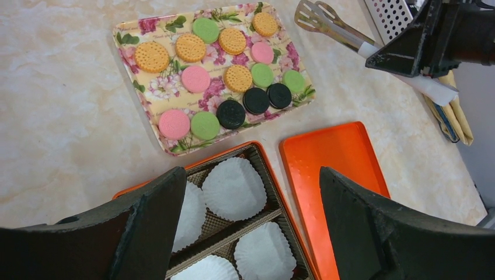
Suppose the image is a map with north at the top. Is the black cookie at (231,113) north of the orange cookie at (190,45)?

No

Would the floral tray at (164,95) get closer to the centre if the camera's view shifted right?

No

